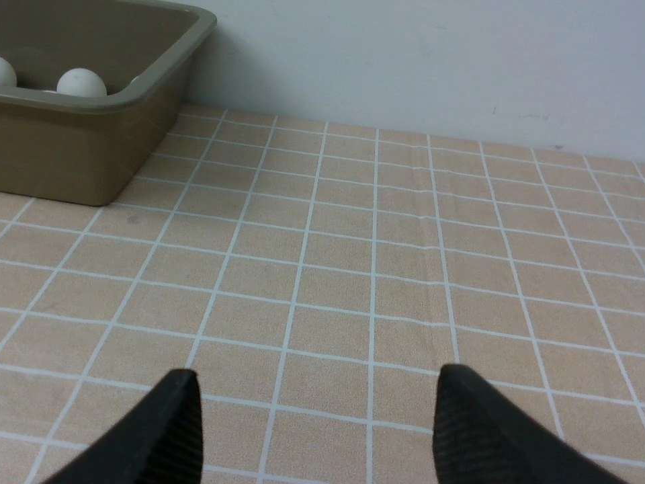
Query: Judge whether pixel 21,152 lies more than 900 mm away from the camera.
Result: no
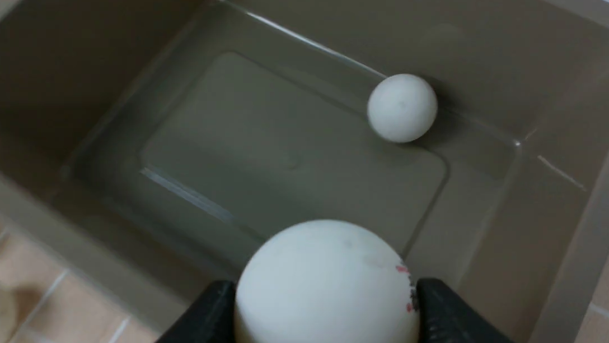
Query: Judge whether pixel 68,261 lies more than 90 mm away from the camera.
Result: yes
